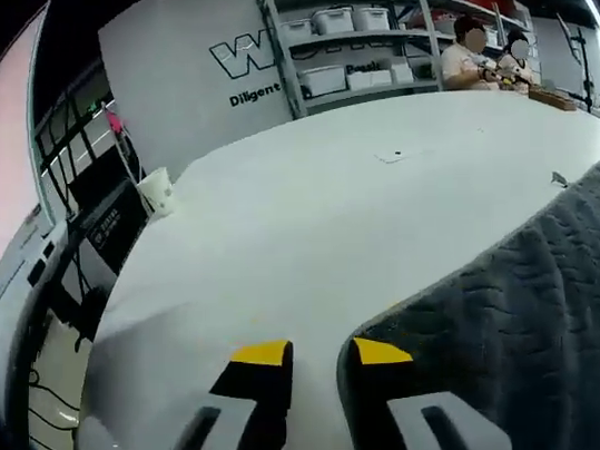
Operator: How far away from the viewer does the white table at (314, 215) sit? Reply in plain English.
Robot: The z-distance from the camera to the white table at (314, 215) is 25.2 cm.
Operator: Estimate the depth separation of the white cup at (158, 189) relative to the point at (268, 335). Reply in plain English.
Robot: The depth of the white cup at (158, 189) minus the depth of the point at (268, 335) comes out to 25.2 cm.
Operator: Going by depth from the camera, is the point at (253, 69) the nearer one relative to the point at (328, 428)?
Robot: no
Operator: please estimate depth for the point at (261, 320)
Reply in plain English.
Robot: In camera coordinates, the point at (261, 320) has a depth of 16.1 cm.
